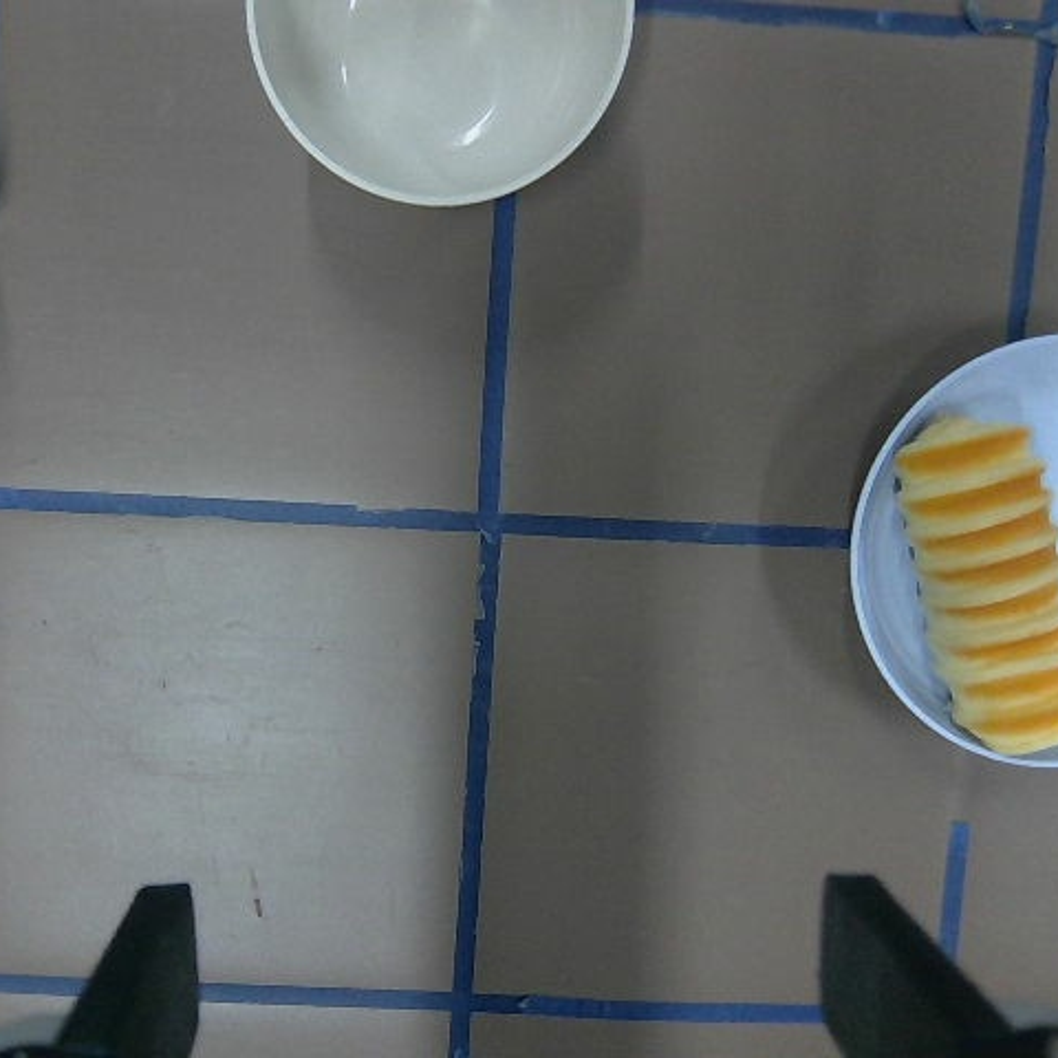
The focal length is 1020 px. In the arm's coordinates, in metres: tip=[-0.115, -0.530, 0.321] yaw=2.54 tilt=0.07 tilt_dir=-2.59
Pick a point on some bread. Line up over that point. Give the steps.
Bread: at (1001, 583)
Spot straight below the gripper: (436, 616)
Offset right in the picture ≈ 0.247 m
Offset up in the picture ≈ 0.016 m
Picture right, in the arm's axes = (cos(yaw), sin(yaw)) = (cos(2.54), sin(2.54)) = (-0.824, 0.566)
Picture up, in the arm's axes = (-sin(yaw), cos(yaw)) = (-0.566, -0.824)
Move = offset right × picture right + offset up × picture up = 0.247 × (-0.824, 0.566) + 0.016 × (-0.566, -0.824) = (-0.213, 0.127) m
New position = tip + move = (-0.115, -0.530) + (-0.213, 0.127) = (-0.328, -0.403) m
Length of the move = √((-0.213)² + 0.127²) = 0.248 m
Lined up to begin with (within 0.02 m)? 0.248 ≥ 0.02, so no
